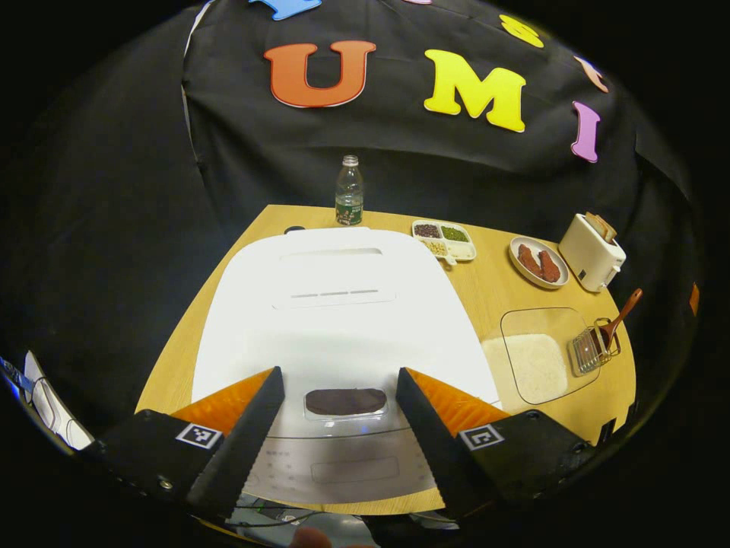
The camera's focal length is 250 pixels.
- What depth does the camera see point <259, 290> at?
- 0.210 m.
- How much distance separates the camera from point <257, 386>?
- 0.119 m.
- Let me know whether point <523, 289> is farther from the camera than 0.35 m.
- Yes.
